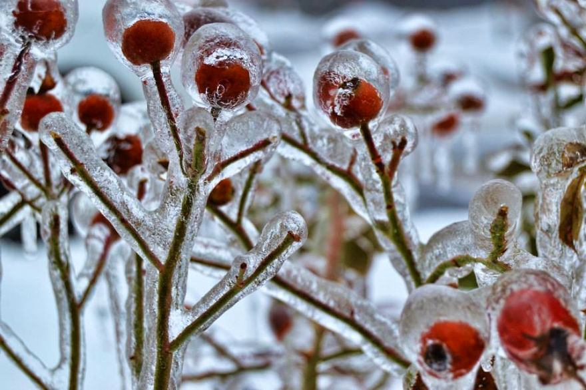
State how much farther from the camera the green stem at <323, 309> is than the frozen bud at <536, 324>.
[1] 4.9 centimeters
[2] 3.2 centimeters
[1]
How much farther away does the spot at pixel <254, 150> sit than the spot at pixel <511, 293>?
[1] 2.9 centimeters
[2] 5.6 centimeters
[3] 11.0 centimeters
[1]
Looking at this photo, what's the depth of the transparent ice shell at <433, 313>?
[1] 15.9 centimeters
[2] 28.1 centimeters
[1]
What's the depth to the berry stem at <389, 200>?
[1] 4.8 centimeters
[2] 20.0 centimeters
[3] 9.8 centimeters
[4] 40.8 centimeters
[2]
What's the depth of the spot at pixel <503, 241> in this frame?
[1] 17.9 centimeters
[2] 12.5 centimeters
[1]
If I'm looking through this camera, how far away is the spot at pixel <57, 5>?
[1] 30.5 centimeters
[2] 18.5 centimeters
[2]
